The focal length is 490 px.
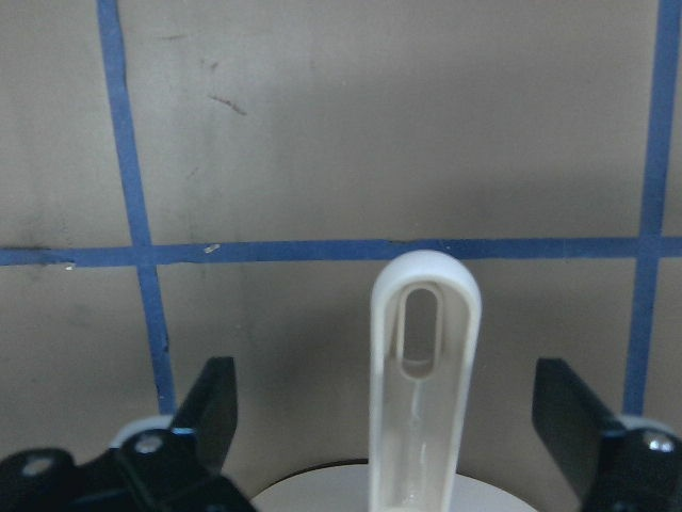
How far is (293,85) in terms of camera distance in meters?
0.223

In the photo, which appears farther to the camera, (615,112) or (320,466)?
(320,466)

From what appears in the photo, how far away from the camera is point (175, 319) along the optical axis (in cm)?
25.0

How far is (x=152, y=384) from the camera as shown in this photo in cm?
25.9

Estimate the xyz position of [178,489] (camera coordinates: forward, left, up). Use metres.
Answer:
(0.088, 0.030, -0.042)

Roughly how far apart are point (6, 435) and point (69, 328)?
8.0 cm

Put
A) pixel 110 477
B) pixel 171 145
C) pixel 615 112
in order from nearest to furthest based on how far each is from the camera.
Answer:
pixel 110 477 → pixel 615 112 → pixel 171 145

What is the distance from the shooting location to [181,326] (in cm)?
25.1

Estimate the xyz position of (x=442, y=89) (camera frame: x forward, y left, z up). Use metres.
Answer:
(0.217, -0.043, 0.073)

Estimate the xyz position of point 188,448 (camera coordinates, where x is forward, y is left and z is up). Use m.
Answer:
(0.104, 0.033, -0.041)

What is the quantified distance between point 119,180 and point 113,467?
0.173m

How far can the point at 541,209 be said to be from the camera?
223 millimetres

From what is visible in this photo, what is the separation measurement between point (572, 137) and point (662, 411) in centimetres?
13.9

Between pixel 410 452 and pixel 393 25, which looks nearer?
pixel 393 25

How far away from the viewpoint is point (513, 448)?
0.246 meters

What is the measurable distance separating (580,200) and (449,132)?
66 millimetres

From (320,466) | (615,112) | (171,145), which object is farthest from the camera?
(320,466)

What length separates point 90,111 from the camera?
23.3 centimetres

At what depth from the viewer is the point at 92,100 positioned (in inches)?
9.15

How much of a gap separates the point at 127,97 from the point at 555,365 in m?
0.213

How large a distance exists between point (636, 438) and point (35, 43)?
0.279m

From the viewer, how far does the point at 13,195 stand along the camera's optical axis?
0.805ft

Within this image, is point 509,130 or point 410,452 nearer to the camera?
point 509,130
